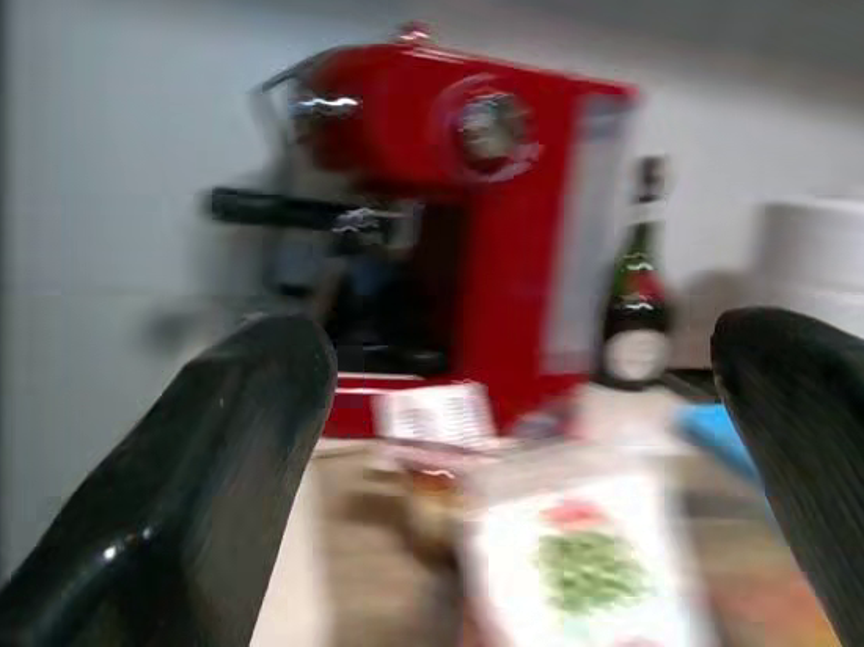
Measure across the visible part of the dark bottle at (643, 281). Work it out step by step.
Physical span ≈ 23.3 cm
Edge pixels: (628, 388), (662, 160)
Span in the image = sqrt((662 - 628)^2 + (388 - 160)^2) = 231 px
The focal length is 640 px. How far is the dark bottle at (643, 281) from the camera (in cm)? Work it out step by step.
Distance from the camera = focal length * physical span / span in the image = 640 * 23.3 / 231 = 64.6 cm
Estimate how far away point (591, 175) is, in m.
0.470
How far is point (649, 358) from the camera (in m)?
0.643
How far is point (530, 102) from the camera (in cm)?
42.4
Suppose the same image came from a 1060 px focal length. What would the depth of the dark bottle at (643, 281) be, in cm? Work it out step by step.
Distance from the camera = focal length * physical span / span in the image = 1060 * 23.3 / 231 = 106.9 cm
